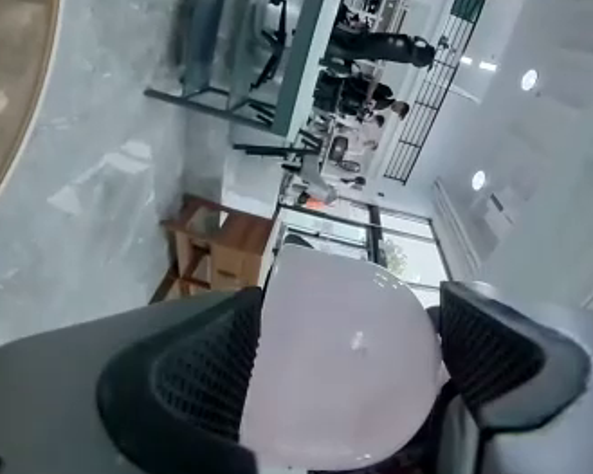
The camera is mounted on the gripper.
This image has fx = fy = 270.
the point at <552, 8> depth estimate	3.2 m
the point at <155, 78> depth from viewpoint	1.2 m
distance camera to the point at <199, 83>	1.3 m
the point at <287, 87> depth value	1.1 m
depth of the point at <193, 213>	2.1 m
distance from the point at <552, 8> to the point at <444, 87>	3.8 m
